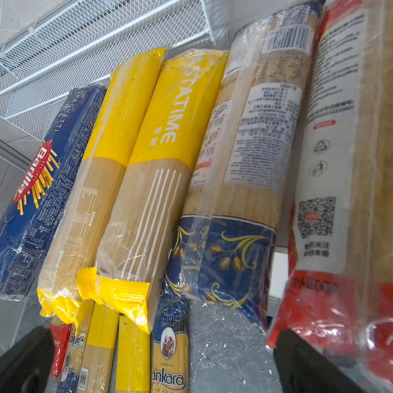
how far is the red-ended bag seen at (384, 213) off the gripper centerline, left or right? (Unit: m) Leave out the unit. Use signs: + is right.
0.111
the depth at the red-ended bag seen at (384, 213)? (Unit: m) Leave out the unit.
0.115
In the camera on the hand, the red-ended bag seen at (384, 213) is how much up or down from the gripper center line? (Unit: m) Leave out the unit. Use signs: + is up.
0.032
